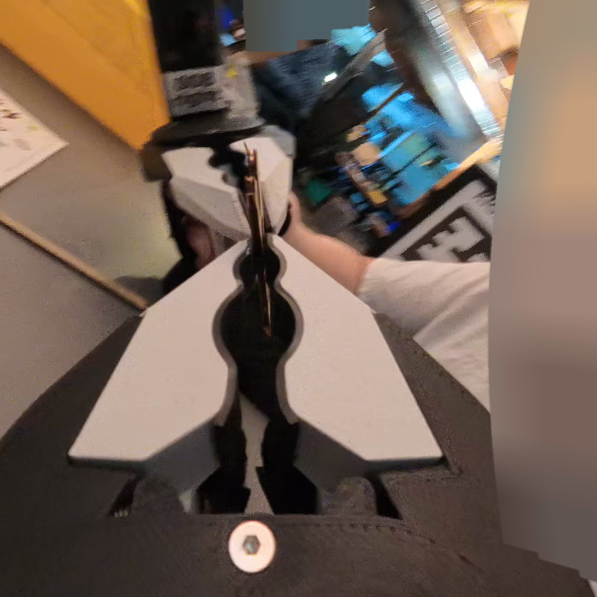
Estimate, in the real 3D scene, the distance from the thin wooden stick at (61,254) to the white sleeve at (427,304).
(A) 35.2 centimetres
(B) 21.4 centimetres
(A)
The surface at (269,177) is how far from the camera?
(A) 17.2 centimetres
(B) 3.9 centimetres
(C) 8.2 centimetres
(A)
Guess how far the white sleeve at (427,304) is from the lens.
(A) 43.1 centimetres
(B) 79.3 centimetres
(A)
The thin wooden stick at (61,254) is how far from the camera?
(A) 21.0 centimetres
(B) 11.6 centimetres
(A)
